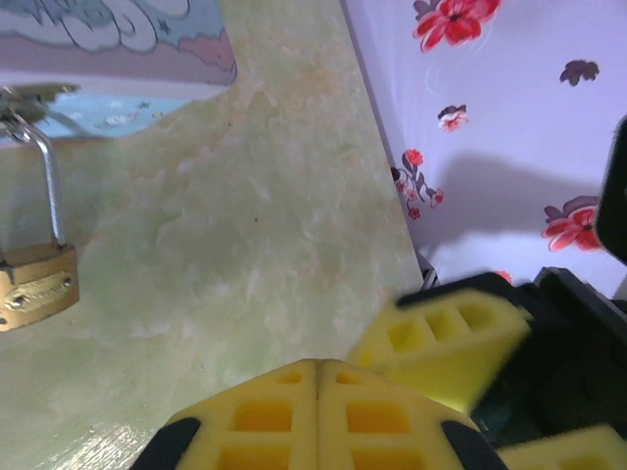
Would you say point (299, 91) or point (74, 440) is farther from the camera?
point (299, 91)
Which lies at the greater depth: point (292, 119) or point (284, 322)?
point (292, 119)
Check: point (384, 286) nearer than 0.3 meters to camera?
no
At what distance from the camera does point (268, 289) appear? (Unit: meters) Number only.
0.282
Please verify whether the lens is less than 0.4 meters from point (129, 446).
yes
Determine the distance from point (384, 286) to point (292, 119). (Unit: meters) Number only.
0.229
